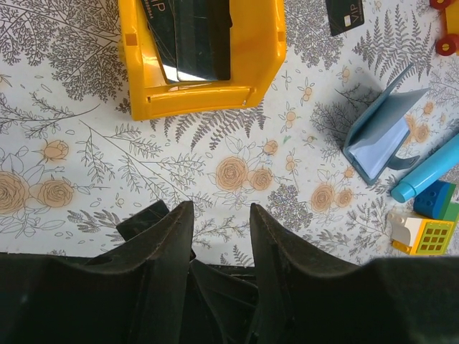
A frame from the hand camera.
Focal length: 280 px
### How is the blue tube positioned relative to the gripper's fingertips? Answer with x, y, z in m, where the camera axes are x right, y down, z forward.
(0.346, -0.043, 0.282)

